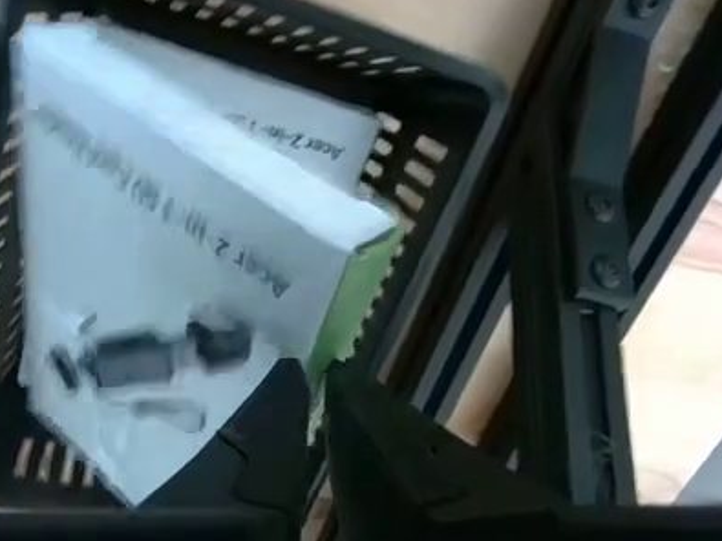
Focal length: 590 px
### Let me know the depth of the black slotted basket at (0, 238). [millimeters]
133 millimeters

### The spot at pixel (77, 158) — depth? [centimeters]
10.7 centimeters

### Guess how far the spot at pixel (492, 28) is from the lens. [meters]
0.187 meters

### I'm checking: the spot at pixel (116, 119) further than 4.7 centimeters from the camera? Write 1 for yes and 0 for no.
1

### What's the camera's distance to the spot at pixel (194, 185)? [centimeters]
9.8 centimeters

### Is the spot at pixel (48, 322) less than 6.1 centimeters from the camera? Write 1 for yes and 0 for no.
0

